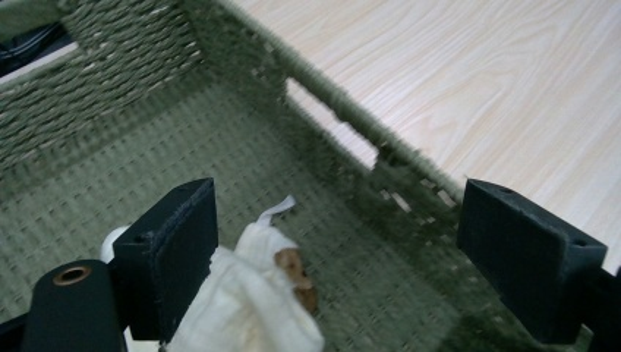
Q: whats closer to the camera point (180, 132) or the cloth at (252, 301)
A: The cloth at (252, 301) is nearer the lens.
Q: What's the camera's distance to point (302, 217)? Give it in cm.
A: The camera is 25.1 centimeters from point (302, 217).
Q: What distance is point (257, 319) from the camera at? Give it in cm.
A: Roughly 18.0 centimeters from the viewpoint.
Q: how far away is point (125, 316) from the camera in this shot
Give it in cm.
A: It's about 6.6 centimeters away.
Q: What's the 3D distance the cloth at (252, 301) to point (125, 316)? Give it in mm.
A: 123 millimeters or so.
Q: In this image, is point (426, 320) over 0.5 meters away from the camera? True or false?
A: False.
